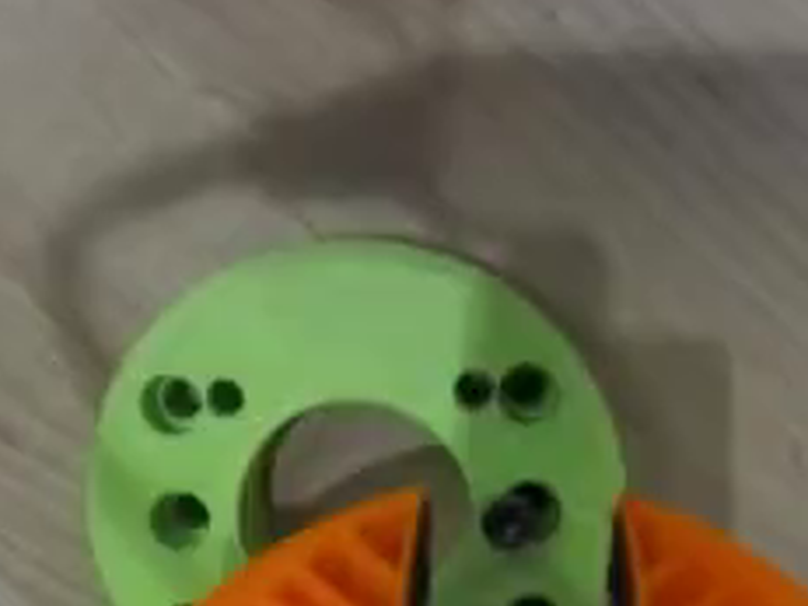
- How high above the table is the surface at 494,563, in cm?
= 2.2
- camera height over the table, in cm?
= 22.5
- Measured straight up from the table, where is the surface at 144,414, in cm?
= 1.9
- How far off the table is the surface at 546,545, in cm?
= 2.1
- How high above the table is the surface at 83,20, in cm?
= 0.0
